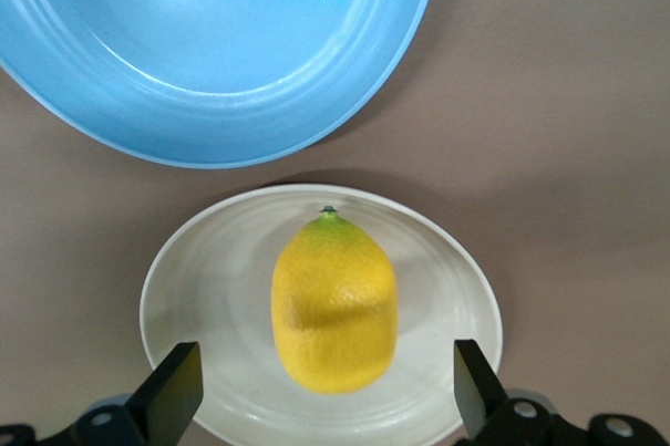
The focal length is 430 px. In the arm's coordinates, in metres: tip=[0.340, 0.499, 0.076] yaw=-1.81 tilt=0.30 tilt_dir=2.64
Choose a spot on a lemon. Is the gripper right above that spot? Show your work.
Lemon: at (333, 291)
Going straight down, the gripper lands at: (333, 319)
Gap right in the picture ≈ 0.000 m
Gap up in the picture ≈ 0.010 m
Picture right, in the arm's axes = (cos(yaw), sin(yaw)) = (cos(-1.81), sin(-1.81)) = (-0.237, -0.972)
Picture up, in the arm's axes = (-sin(yaw), cos(yaw)) = (0.972, -0.237)
Move = gap right × picture right + gap up × picture up = 0.000 × (-0.237, -0.972) + 0.010 × (0.972, -0.237) = (0.010, -0.002) m
Target = tip + move = (0.340, 0.499) + (0.010, -0.002) = (0.350, 0.497) m
Length of the move = √(0.010² + (-0.002)²) = 0.010 m
Lined up (within 0.02 m)? 0.010 < 0.02, so yes
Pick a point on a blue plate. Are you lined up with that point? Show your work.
Blue plate: at (207, 45)
Going straight down, the gripper lands at: (333, 319)
Gap right in the picture ≈ -0.057 m
Gap up in the picture ≈ 0.106 m
Picture right, in the arm's axes = (cos(yaw), sin(yaw)) = (cos(-1.81), sin(-1.81)) = (-0.237, -0.972)
Picture up, in the arm's axes = (-sin(yaw), cos(yaw)) = (0.972, -0.237)
Move = gap right × picture right + gap up × picture up = -0.057 × (-0.237, -0.972) + 0.106 × (0.972, -0.237) = (0.117, 0.030) m
Target = tip + move = (0.340, 0.499) + (0.117, 0.030) = (0.457, 0.529) m
Length of the move = √(0.117² + 0.030²) = 0.121 m
Lined up (within 0.02 m)? 0.121 ≥ 0.02, so no
